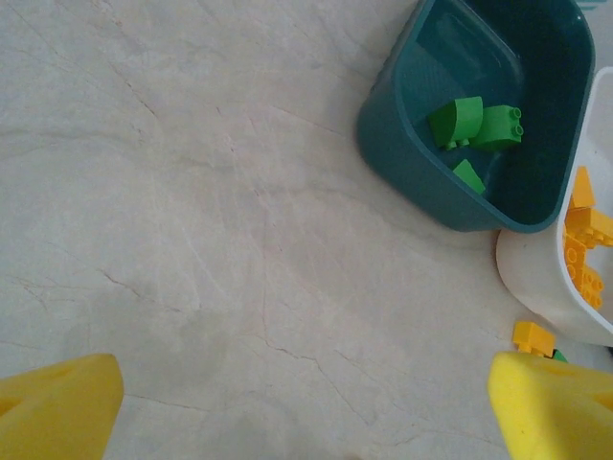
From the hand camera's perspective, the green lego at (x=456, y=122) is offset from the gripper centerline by two centimetres up.
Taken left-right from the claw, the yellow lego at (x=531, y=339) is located nineteen centimetres to the right.
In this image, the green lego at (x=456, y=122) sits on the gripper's right.
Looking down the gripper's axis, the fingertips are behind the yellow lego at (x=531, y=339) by seventeen centimetres.
